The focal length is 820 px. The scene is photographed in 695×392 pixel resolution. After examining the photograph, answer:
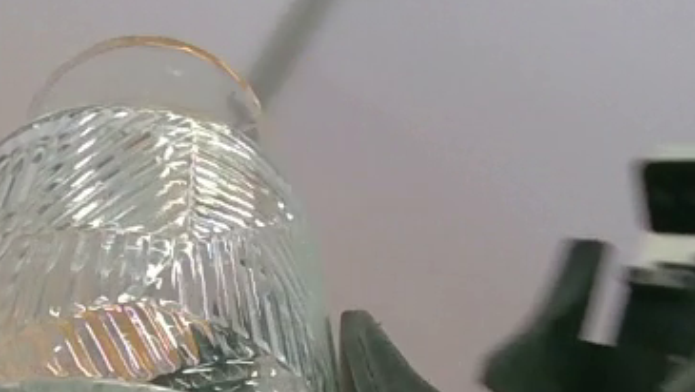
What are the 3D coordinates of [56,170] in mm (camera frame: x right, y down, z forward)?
(-42, -4, 117)

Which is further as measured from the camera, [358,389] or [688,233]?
[688,233]

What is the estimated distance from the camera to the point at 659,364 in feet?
1.254

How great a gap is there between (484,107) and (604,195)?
0.165m

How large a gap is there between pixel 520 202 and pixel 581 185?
0.068 m

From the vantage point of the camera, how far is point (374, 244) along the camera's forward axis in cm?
100.0

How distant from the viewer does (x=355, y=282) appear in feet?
3.313

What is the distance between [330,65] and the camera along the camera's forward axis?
1.044 m

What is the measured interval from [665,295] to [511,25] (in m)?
0.573

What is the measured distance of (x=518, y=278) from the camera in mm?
906

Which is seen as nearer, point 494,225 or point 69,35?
point 69,35

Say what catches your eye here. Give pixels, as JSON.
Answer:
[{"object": "glass", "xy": [113, 252]}]

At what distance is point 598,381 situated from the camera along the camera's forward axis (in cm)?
39.0

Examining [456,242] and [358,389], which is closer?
[358,389]

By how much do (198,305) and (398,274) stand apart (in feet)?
2.916

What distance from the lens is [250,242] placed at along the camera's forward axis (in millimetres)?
112

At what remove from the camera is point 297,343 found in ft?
0.344

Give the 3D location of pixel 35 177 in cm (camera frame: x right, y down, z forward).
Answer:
(-4.5, -0.3, 11.6)
